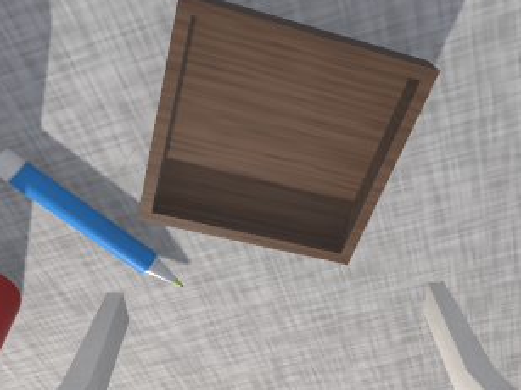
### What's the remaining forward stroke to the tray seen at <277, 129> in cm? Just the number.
13.4

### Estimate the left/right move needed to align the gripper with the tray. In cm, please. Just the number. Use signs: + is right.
0.4

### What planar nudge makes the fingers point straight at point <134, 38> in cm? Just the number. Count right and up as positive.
(-7.0, 4.4)

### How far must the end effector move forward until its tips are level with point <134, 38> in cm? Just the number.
13.8

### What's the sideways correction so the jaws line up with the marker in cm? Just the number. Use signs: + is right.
-11.4

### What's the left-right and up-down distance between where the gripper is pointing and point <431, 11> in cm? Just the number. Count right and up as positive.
(8.3, 5.7)

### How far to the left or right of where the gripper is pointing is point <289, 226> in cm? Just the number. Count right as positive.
1.3

